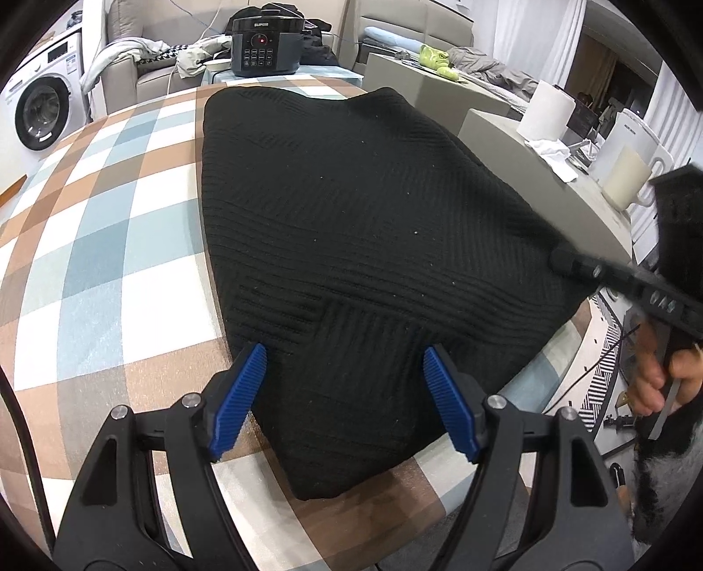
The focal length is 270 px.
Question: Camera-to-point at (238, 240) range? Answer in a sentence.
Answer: It's 15.4 cm away.

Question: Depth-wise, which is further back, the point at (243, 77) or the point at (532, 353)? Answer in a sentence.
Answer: The farther one is the point at (243, 77).

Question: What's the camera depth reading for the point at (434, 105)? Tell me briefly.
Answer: Estimated at 74.0 cm.

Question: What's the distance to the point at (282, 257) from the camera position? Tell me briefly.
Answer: 15.2 cm, roughly.

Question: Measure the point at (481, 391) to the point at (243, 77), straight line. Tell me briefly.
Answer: About 122.9 cm apart.

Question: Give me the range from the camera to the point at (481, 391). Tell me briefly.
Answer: About 7.8 cm.

